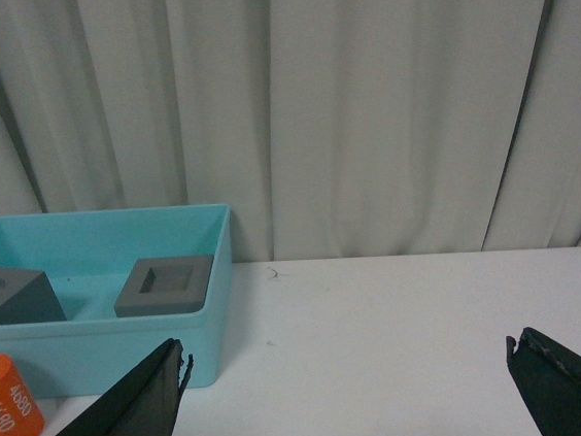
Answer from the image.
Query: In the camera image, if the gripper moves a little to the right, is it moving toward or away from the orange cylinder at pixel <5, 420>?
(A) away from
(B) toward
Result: A
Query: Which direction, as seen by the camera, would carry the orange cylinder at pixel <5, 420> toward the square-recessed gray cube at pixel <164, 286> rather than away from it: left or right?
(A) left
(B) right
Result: B
